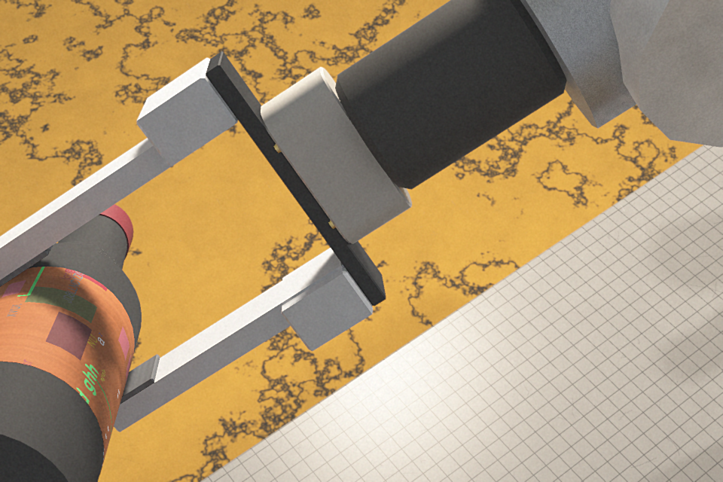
(1) Determine whether the spot at pixel x=715, y=413 is positioned farther from the camera than the spot at pixel x=66, y=282. Yes or no?
Solution: Yes.
(2) Measure the spot at pixel x=411, y=191 to the bottle near x=67, y=354, straight line.
Solution: The estimated distance from the bottle near x=67, y=354 to the spot at pixel x=411, y=191 is 146.5 cm.
(3) Work out how far the bottle near x=67, y=354 is from the camera's viewpoint.
Solution: The bottle near x=67, y=354 has a depth from the camera of 36.7 cm.
(4) In the actual world, the spot at pixel x=665, y=129 is how far from the spot at pixel x=612, y=41?
Solution: Between the spot at pixel x=665, y=129 and the spot at pixel x=612, y=41, the distance is 3.7 cm.
(5) is the spot at pixel x=665, y=129 more distant from the lens than the spot at pixel x=411, y=191
Yes or no?
Solution: No.
(6) Range to the spot at pixel x=510, y=2?
Solution: In camera coordinates, the spot at pixel x=510, y=2 has a depth of 37.6 cm.
(7) Checking: how far is the spot at pixel x=368, y=178 from my camera right now?
Solution: The camera depth at the spot at pixel x=368, y=178 is 40.1 cm.
